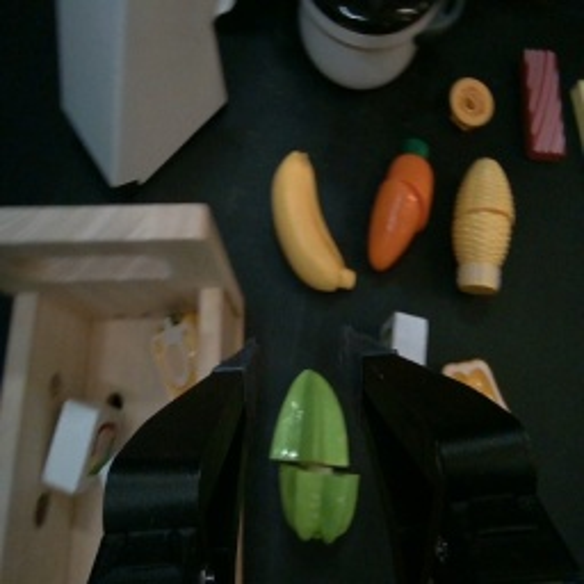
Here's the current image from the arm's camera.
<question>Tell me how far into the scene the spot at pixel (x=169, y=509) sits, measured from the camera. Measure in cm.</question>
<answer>around 6.9 cm</answer>
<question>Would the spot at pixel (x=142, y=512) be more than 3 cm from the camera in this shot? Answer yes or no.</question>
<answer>yes</answer>
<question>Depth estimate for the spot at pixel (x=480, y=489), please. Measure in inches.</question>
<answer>around 2.8 in</answer>
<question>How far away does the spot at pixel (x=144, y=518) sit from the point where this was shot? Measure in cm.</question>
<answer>around 6.9 cm</answer>
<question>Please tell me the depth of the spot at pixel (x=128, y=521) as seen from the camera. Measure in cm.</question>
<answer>around 6.8 cm</answer>
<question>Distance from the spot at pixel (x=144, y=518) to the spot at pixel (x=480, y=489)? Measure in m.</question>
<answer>around 0.066 m</answer>
